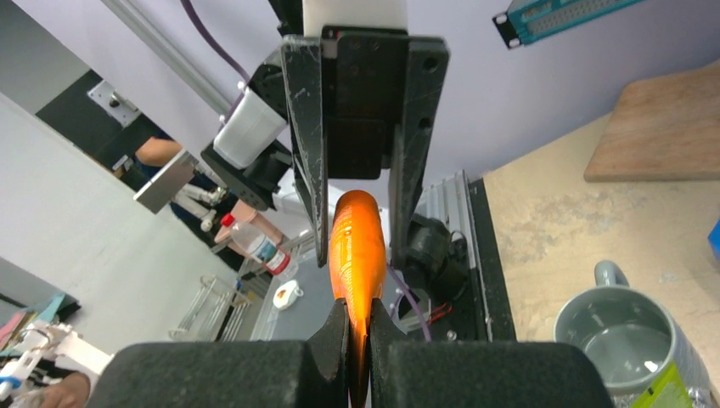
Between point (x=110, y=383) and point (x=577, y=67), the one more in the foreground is point (x=110, y=383).
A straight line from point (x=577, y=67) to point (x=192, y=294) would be 281.0 cm long.
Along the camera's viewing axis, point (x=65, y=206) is 232.5 cm out.
